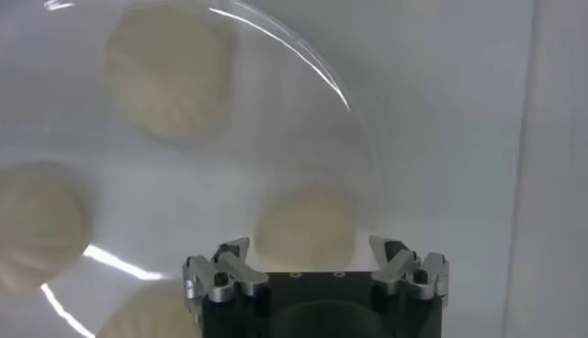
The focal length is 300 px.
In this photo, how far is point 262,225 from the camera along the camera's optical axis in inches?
9.96

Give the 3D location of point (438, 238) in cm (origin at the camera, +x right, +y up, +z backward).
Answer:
(14.0, -6.2, -29.7)

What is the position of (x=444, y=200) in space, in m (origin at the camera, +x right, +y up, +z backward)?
(0.144, -0.025, -0.295)

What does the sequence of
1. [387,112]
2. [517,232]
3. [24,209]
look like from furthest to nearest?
[517,232] → [387,112] → [24,209]

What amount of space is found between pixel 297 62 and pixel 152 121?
0.121 meters

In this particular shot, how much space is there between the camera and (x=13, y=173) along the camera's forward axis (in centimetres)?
22.8

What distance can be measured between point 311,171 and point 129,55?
0.160 m

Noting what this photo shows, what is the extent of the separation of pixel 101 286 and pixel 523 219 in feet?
1.301

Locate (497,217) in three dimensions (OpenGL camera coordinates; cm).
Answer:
(20.9, -4.4, -31.1)

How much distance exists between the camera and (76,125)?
8.50 inches

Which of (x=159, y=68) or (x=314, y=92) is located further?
(x=314, y=92)

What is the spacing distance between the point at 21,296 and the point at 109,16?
0.685 feet

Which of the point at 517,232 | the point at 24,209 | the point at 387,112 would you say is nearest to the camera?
the point at 24,209

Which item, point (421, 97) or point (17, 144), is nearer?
point (17, 144)

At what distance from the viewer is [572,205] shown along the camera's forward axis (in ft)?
0.927

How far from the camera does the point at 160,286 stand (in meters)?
0.242

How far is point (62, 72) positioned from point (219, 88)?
0.354 feet

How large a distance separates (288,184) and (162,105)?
114 millimetres

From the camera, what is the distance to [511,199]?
314mm

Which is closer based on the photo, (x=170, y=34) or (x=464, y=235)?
(x=170, y=34)

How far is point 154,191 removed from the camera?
23.1cm

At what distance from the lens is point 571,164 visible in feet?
0.926

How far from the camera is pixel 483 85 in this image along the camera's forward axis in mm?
295
